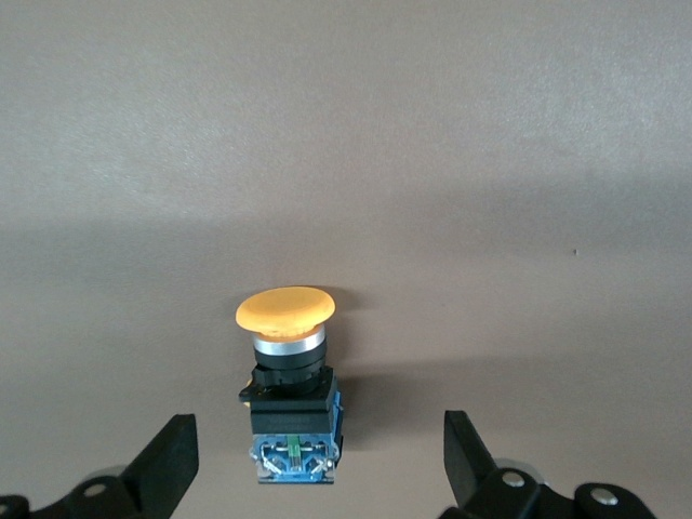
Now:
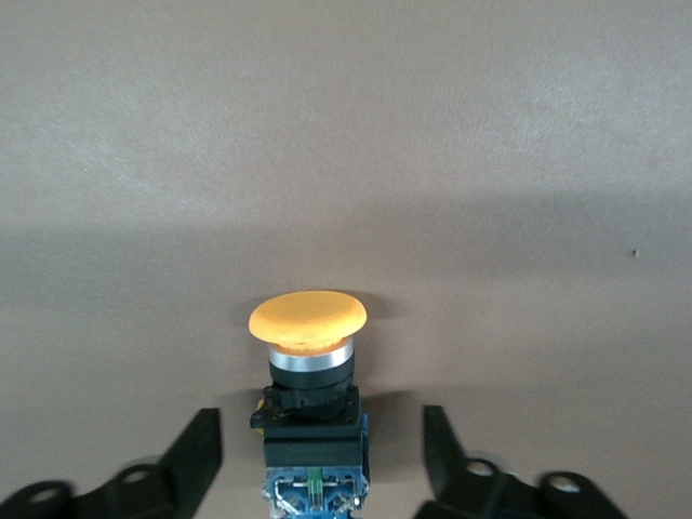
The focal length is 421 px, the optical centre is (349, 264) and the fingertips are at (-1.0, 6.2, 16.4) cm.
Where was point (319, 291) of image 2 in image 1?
[299, 287]
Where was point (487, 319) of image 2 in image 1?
[446, 310]
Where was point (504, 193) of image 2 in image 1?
[459, 199]
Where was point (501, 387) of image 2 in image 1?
[461, 370]
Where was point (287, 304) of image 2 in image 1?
[267, 298]
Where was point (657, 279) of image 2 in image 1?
[596, 275]
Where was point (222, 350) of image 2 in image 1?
[216, 337]
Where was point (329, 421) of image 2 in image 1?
[304, 396]
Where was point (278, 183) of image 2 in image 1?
[263, 193]
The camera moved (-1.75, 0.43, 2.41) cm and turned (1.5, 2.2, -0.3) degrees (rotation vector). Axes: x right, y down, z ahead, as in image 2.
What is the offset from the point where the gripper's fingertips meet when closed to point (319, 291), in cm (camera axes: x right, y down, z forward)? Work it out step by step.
In image 1: (299, 287)
Lens distortion: small
Without the rotation = (299, 287) rotated by (-1.5, -2.2, 0.3) degrees = (282, 298)
Disparity in x = 282 - 319 = -37 px
Pixels from centre = 282 - 349 = -67 px
Depth = (focal length × move right - pixels from centre × move ahead) / disparity = (421 × (-1.75) - (-67) × 2.41) / (-37) = (-736.75 - (-161.47)) / (-37) = -575.28 / (-37) = 15.5 cm
Right of the camera = (x - centre x) × depth / focal length = (319 - 349) × 15.5 / 421 = -1.1 cm
Down from the camera = (y - centre y) × depth / focal length = (291 - 264) × 15.5 / 421 = 1.0 cm
Offset = (right, down, depth) - fingertips = (-1.1, 1.0, 15.5) - (-1.0, 6.2, 16.4) = (-0.1, -5.2, -0.9) cm
Between the fingers? no
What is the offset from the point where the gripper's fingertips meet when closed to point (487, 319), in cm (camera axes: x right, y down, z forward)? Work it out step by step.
In image 1: (446, 310)
Lens distortion: small
Without the rotation = (446, 310) rotated by (-1.5, -2.2, 0.3) degrees = (429, 321)
Disparity in x = 429 - 487 = -58 px
Pixels from centre = 429 - 349 = 80 px
Depth = (focal length × move right - pixels from centre × move ahead) / disparity = (421 × (-1.75) - 80 × 2.41) / (-58) = (-736.75 - 192.8) / (-58) = -929.55 / (-58) = 16.0 cm
Right of the camera = (x - centre x) × depth / focal length = (487 - 349) × 16.0 / 421 = 5.2 cm
Down from the camera = (y - centre y) × depth / focal length = (319 - 264) × 16.0 / 421 = 2.1 cm
Offset = (right, down, depth) - fingertips = (5.2, 2.1, 16.0) - (-1.0, 6.2, 16.4) = (6.2, -4.1, -0.4) cm
Between the fingers? no
